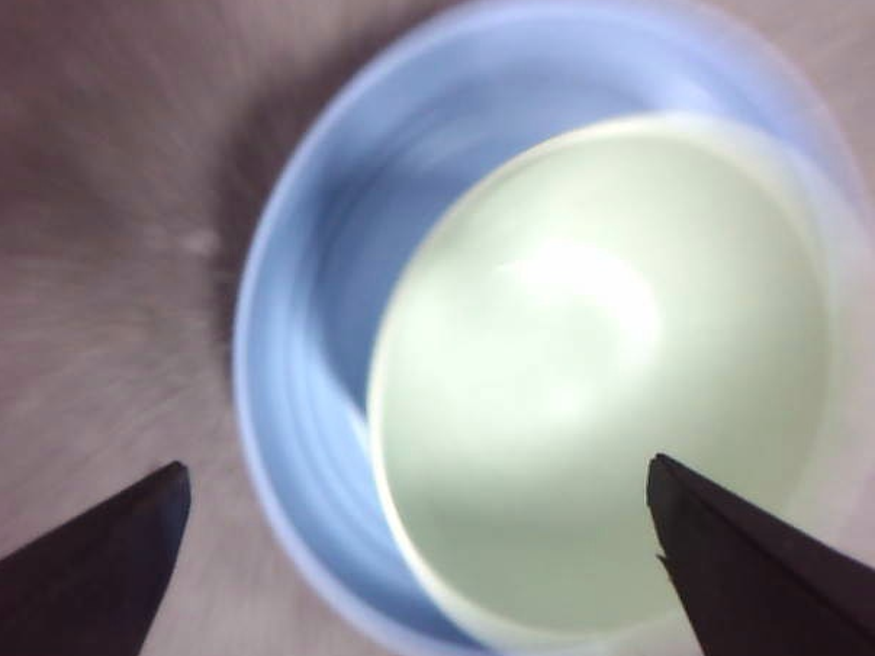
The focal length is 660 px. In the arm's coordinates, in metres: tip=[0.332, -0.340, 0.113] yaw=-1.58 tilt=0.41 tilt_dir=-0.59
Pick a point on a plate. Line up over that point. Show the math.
Plate: at (296, 347)
Spot straight below the gripper: (387, 434)
Error right in the image ~ -0.021 m
Error up in the image ~ 0.020 m
Image right, in the arm's axes = (cos(yaw), sin(yaw)) = (cos(-1.58), sin(-1.58)) = (-0.009, -1.000)
Image up, in the arm's axes = (-sin(yaw), cos(yaw)) = (1.000, -0.009)
Move = error right * image right + error up * image up = -0.021 * (-0.009, -1.000) + 0.020 * (1.000, -0.009) = (0.020, 0.021) m
Goal = tip + move = (0.332, -0.340) + (0.020, 0.021) = (0.352, -0.319) m
Length of the move = sqrt(0.020**2 + 0.021**2) = 0.029 m
Lined up to begin with (within 0.02 m)? 0.029 >= 0.02, so no
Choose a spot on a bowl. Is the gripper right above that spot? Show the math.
Bowl: at (600, 378)
Spot straight below the gripper: (387, 434)
Error right in the image ~ 0.081 m
Error up in the image ~ 0.007 m
Image right, in the arm's axes = (cos(yaw), sin(yaw)) = (cos(-1.58), sin(-1.58)) = (-0.009, -1.000)
Image up, in the arm's axes = (-sin(yaw), cos(yaw)) = (1.000, -0.009)
Move = error right * image right + error up * image up = 0.081 * (-0.009, -1.000) + 0.007 * (1.000, -0.009) = (0.006, -0.081) m
Goal = tip + move = (0.332, -0.340) + (0.006, -0.081) = (0.338, -0.421) m
Length of the move = sqrt(0.006**2 + (-0.081)**2) = 0.081 m
Lined up (within 0.02 m)? 0.081 >= 0.02, so no
